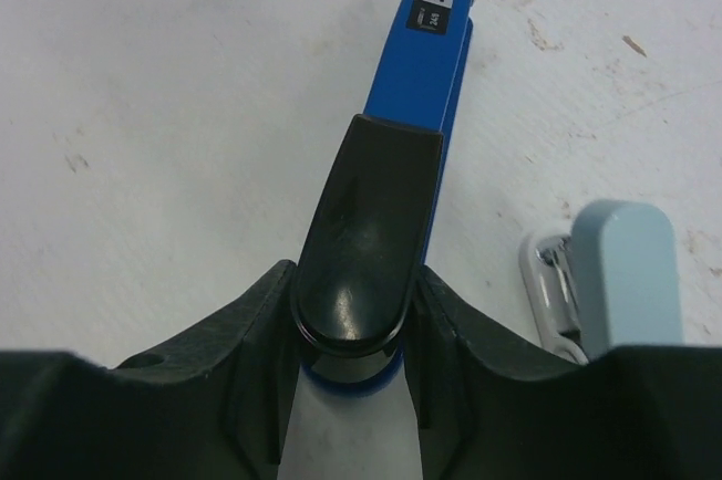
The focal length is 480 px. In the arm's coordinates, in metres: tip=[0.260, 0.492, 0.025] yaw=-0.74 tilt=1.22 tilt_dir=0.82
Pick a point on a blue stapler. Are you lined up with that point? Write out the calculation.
Blue stapler: at (427, 49)
Spot straight below the gripper: (352, 272)
Gap right in the picture ≈ 0.022 m
Gap up in the picture ≈ 0.063 m
Picture right, in the arm's axes = (cos(yaw), sin(yaw)) = (cos(-0.74), sin(-0.74)) = (0.738, -0.674)
Picture up, in the arm's axes = (-sin(yaw), cos(yaw)) = (0.674, 0.738)
Move = gap right × picture right + gap up × picture up = 0.022 × (0.738, -0.674) + 0.063 × (0.674, 0.738) = (0.059, 0.032) m
Target = tip + move = (0.260, 0.492) + (0.059, 0.032) = (0.319, 0.524) m
Length of the move = √(0.059² + 0.032²) = 0.067 m
Lined up (within 0.02 m)? 0.067 ≥ 0.02, so no
